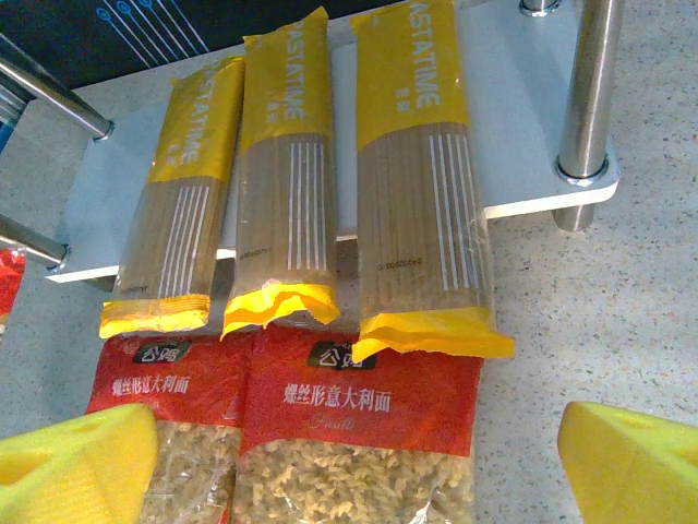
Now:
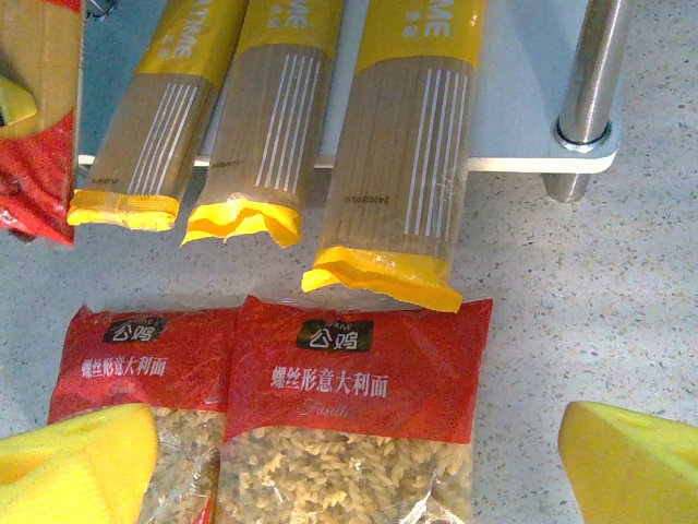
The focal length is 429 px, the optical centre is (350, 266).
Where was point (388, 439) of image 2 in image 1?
[391, 451]
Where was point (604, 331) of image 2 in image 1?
[598, 350]
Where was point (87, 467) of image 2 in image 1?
on the gripper
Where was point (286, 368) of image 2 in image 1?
[297, 385]
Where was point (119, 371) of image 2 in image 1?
[146, 389]
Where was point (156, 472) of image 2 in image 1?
[177, 484]
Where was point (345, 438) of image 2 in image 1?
[351, 450]
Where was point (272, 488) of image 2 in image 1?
[283, 499]
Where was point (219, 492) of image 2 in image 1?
[235, 504]
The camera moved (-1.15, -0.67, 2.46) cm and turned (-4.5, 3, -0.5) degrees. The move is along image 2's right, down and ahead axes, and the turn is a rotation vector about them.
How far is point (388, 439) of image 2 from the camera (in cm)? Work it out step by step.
Match in image 1: (391, 451)
Lens distortion: small
Without the rotation = (391, 451) rotated by (4.5, -3, 0.5) degrees = (366, 412)
Shift in y = 412 − 439 = -27 px
Pixels from centre = 412 − 266 = 146 px
Depth = (focal length × move down − pixels from centre × move ahead) ÷ shift = (429 × (-0.67) − 146 × 2.46) ÷ (-27) = (-287.43 − 359.16) ÷ (-27) = -646.59 ÷ (-27) = 23.9 cm
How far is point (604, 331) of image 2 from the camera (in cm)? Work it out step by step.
Match in image 1: (598, 350)
Lens distortion: small
Without the rotation = (598, 350) rotated by (4.5, -3, 0.5) degrees = (566, 316)
Shift in x = 566 − 604 = -38 px
Pixels from centre = 566 − 350 = 216 px
Depth = (focal length × move right − pixels from centre × move ahead) ÷ shift = (429 × (-1.15) − 216 × 2.46) ÷ (-38) = (-493.35 − 531.36) ÷ (-38) = -1024.71 ÷ (-38) = 27.0 cm
